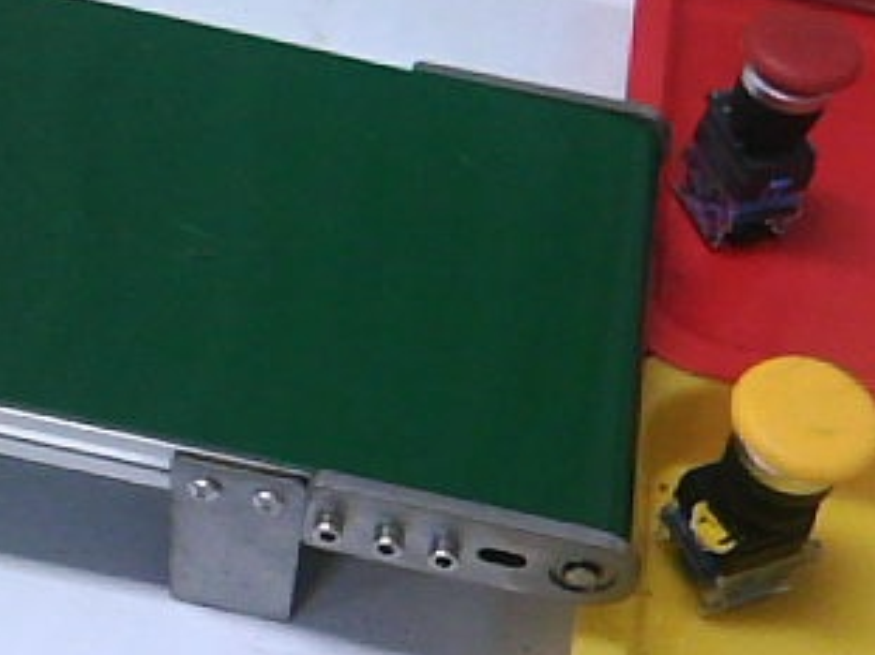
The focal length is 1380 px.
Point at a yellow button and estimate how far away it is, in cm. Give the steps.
Location: (806, 420)
Opposite edges: (775, 357), (838, 482)
Size in pixels = sqrt((838 - 775)^2 + (482 - 357)^2) = 140 px
Physical size ≈ 3.7 cm
Depth = focal length * physical size / size in pixels = 1380 * 3.7 / 140 = 36.5 cm
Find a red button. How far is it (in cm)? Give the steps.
Location: (806, 54)
Opposite edges: (746, 53), (862, 53)
Size in pixels = 862 - 746 = 116 px
Physical size ≈ 3.6 cm
Depth = focal length * physical size / size in pixels = 1380 * 3.6 / 116 = 42.8 cm
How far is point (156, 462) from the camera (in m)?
0.331
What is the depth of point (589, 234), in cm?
38.4
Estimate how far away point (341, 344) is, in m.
0.351
